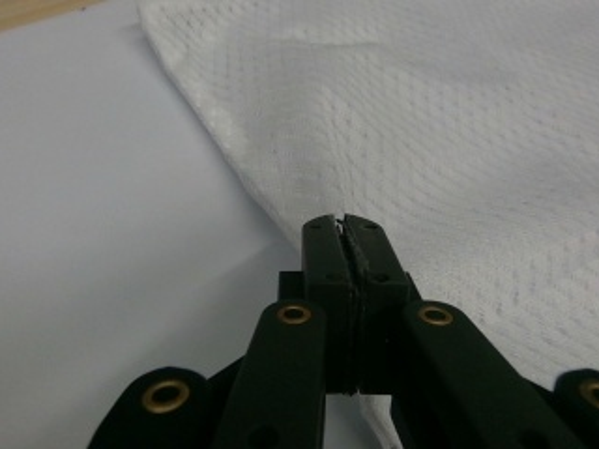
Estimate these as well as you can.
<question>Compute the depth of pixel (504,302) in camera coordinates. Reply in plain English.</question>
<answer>It's 0.113 m away.</answer>
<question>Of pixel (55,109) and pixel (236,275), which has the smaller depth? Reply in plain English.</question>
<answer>Pixel (236,275) is the nearer one.</answer>
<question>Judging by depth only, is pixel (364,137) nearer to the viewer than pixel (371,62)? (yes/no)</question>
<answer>Yes</answer>
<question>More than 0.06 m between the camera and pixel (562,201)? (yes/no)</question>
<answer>Yes</answer>
